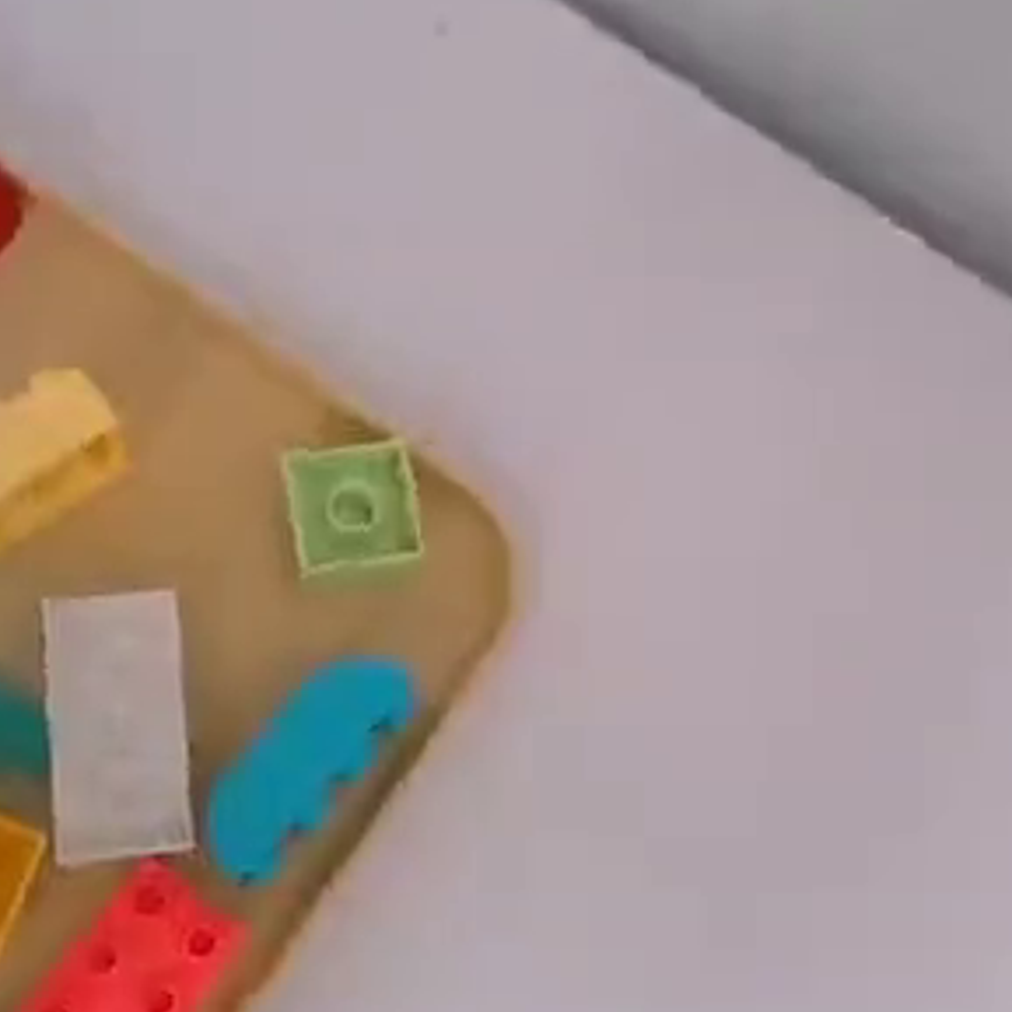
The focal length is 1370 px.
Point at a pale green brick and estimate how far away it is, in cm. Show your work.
Location: (348, 513)
Edge pixels: (344, 446), (362, 574)
Apparent size = sqrt((362 - 344)**2 + (574 - 446)**2) = 129 px
Physical size ~ 3.4 cm
Distance = focal length * physical size / apparent size = 1370 * 3.4 / 129 = 36.1 cm
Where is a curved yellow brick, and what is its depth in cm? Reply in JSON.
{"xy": [29, 460], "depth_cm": 32.5}
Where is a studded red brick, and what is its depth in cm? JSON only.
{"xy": [110, 1006], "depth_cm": 31.6}
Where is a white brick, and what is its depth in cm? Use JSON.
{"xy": [120, 726], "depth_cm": 33.0}
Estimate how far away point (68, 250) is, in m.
0.37
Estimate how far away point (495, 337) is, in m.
0.40
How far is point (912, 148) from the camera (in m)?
0.44
